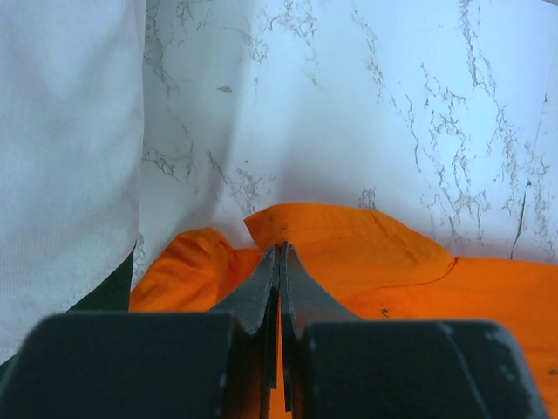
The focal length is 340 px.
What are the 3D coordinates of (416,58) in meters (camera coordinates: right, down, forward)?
(0.120, -0.137, 0.307)

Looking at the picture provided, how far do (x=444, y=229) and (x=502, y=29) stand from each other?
0.646 feet

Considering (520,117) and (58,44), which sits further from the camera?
(520,117)

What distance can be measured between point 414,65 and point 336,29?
0.078m

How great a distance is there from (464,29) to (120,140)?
0.327 m

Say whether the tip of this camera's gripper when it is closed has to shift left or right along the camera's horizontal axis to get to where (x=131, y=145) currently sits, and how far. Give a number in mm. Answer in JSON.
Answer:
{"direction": "left", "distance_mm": 56}

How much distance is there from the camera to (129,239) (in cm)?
14.0

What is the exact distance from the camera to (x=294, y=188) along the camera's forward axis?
0.291 m

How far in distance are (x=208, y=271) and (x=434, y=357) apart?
0.257m

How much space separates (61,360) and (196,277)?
0.818 ft

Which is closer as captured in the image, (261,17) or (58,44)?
(58,44)

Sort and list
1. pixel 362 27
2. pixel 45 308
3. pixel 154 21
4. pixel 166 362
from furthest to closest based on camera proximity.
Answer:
pixel 362 27 → pixel 154 21 → pixel 45 308 → pixel 166 362

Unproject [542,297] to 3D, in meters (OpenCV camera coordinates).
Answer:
(0.239, 0.080, 0.313)

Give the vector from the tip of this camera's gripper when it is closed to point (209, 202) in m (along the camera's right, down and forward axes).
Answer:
(-0.059, -0.026, 0.132)

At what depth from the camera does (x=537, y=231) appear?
0.325 metres

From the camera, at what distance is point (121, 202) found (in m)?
0.132

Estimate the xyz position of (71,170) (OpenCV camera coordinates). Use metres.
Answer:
(-0.074, -0.014, 0.118)

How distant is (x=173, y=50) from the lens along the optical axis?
27.6 centimetres

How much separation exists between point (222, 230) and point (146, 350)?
25.4 centimetres

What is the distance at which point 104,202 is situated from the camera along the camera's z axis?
0.127 meters

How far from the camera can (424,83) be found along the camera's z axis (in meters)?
0.308

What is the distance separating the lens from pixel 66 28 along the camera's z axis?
0.108 meters

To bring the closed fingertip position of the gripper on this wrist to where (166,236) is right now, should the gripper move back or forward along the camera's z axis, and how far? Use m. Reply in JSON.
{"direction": "forward", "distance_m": 0.128}

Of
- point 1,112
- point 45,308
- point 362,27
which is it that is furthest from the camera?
point 362,27

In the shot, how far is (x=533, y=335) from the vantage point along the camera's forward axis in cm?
31.7

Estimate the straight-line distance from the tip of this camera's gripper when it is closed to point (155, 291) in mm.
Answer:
159
